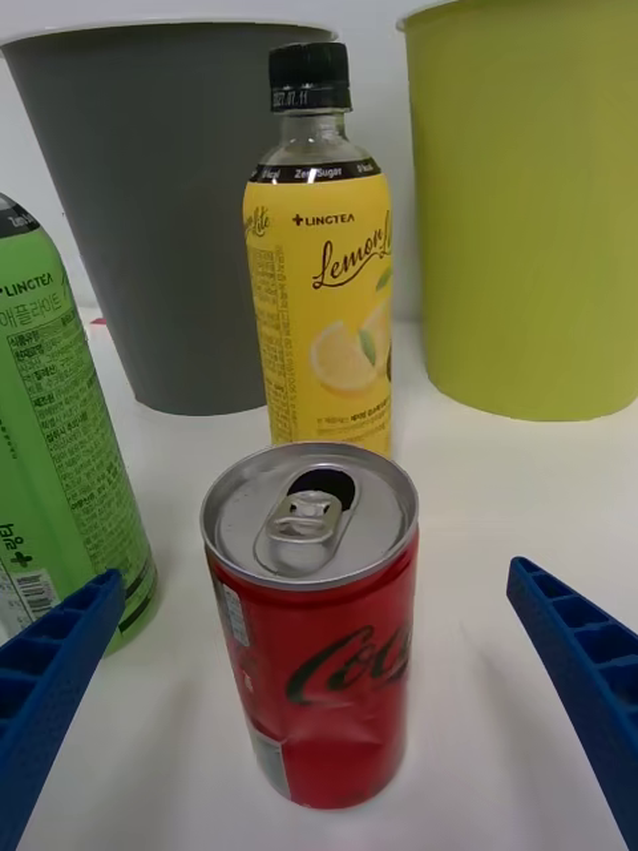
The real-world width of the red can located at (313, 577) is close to 45 mm.
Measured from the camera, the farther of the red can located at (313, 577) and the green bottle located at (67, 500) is the green bottle.
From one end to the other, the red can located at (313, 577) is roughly 110 mm.
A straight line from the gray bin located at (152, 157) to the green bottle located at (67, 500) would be 202 mm long.
